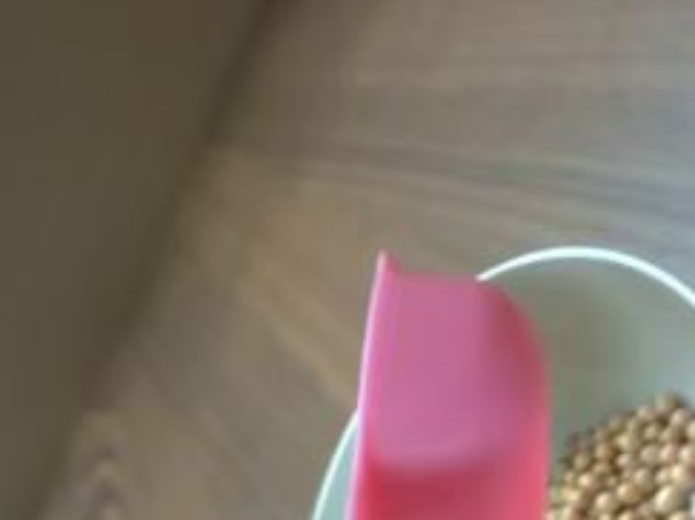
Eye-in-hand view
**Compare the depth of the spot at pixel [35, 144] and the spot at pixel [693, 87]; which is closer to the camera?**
Pretty sure it's the spot at pixel [693, 87].

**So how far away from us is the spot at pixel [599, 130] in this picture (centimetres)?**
Looks like 40.7 cm.

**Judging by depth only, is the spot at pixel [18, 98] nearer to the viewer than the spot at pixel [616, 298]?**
no

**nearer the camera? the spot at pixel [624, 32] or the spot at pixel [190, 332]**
The spot at pixel [624, 32], I think.

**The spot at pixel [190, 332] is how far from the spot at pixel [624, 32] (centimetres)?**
Roughly 46.9 cm in a straight line.

